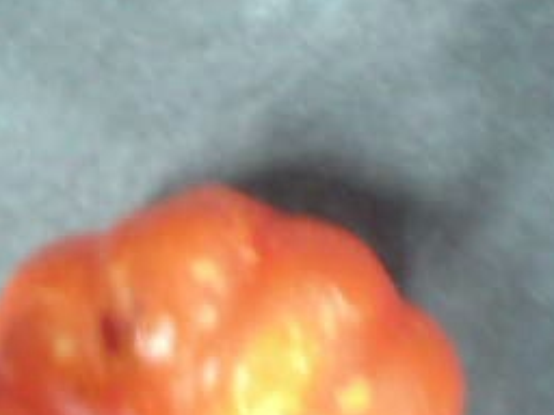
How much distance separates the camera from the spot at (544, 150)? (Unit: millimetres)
176 mm.

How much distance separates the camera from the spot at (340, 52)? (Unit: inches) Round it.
7 in.

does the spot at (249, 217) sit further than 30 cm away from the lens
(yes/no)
No.

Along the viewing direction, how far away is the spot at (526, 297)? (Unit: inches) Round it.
7 in.

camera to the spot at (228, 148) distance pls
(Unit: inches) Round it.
7 in.

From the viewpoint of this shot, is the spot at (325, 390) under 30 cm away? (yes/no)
Yes.

